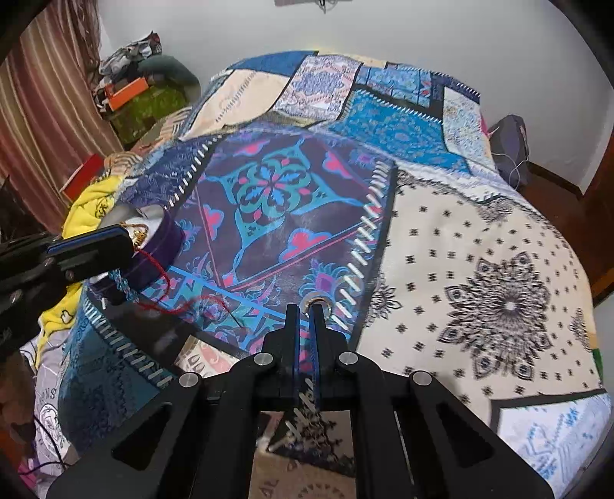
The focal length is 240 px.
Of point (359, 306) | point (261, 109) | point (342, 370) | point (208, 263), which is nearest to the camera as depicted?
point (342, 370)

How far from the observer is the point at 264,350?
0.087 metres

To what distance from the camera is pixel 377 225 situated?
179 mm

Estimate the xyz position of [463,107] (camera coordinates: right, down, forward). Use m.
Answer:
(0.414, -0.369, 0.404)

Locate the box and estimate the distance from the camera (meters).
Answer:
(161,238), 0.175 meters

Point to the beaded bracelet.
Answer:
(123, 286)

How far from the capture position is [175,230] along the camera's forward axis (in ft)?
0.634

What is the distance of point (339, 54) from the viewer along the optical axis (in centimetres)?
50.7

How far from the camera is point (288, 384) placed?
7.3cm

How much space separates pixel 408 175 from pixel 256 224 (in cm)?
15.2

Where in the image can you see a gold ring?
[319, 301]

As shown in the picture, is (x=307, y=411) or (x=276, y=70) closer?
(x=307, y=411)

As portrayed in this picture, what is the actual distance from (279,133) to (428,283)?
0.223 meters

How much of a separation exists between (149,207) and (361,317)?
0.209m

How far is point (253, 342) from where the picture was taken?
15.2 cm

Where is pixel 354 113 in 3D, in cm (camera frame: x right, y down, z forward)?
(11.7, -29.7, 43.1)

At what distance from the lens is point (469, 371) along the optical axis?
3.76 inches

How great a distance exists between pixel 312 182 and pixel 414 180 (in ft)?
0.317

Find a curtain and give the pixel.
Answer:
(42, 115)

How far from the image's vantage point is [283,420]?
11.6 cm

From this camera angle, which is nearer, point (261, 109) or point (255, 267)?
point (255, 267)
